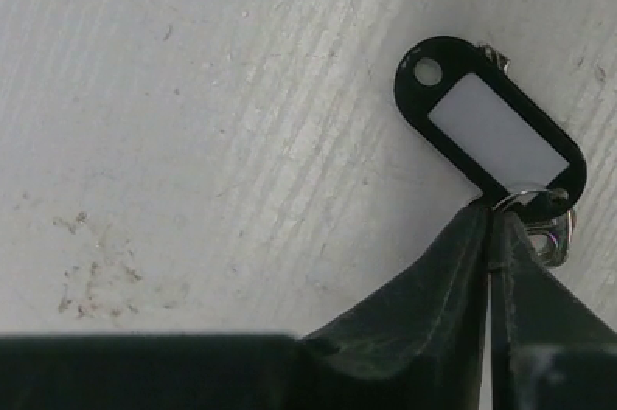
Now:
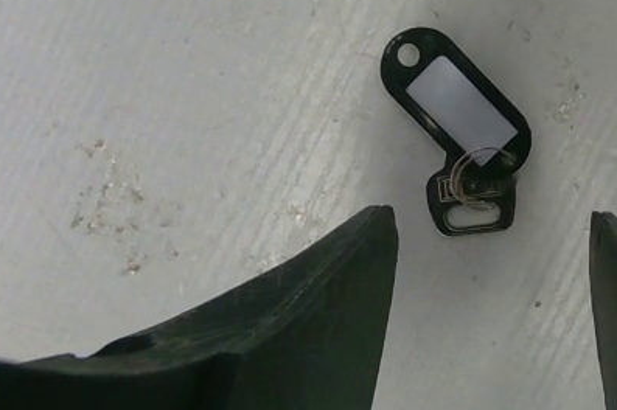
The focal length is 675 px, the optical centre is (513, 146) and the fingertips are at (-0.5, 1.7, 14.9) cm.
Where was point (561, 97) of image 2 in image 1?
out of view
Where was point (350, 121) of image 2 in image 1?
[383, 183]
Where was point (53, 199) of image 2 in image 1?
[34, 281]
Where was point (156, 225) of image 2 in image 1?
[158, 307]
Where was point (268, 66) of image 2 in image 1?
[279, 120]
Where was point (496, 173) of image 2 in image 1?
[542, 214]
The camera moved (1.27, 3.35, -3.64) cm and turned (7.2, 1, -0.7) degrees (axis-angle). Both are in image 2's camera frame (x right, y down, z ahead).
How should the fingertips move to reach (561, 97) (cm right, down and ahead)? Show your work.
In image 1: out of view, so can't triangulate
Estimated depth ≈ 18.8 cm
Right of the camera = (x - centre x) · depth / focal length = (561 - 513) · 18.8 / 675 = 1.3 cm
Down from the camera = (y - centre y) · depth / focal length = (97 - 146) · 18.8 / 675 = -1.4 cm
From the fingertips = (right, down, depth) - fingertips = (1.3, -1.4, 18.8) - (-0.5, 1.7, 14.9) = (1.8, -3.1, 3.9) cm
Between the fingers? no
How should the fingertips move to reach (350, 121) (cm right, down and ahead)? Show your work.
In image 1: (383, 183)
Lens distortion: small
Corrected for the turn = (383, 183) rotated by (-7.2, -1, 0.7) degrees = (368, 268)
Shift in y = 268 - 121 = 147 px
Pixels from centre = 268 - 146 = 122 px
Depth = (focal length · move down - pixels from centre · move ahead) / shift = (675 · 3.35 - 122 · (-3.64)) / 147 = (2261.25 - (-444.08)) / 147 = 2705.33 / 147 = 18.4 cm
Right of the camera = (x - centre x) · depth / focal length = (350 - 513) · 18.4 / 675 = -4.4 cm
Down from the camera = (y - centre y) · depth / focal length = (121 - 146) · 18.4 / 675 = -0.7 cm
From the fingertips = (right, down, depth) - fingertips = (-4.4, -0.7, 18.4) - (-0.5, 1.7, 14.9) = (-3.9, -2.4, 3.5) cm
Between the fingers? no
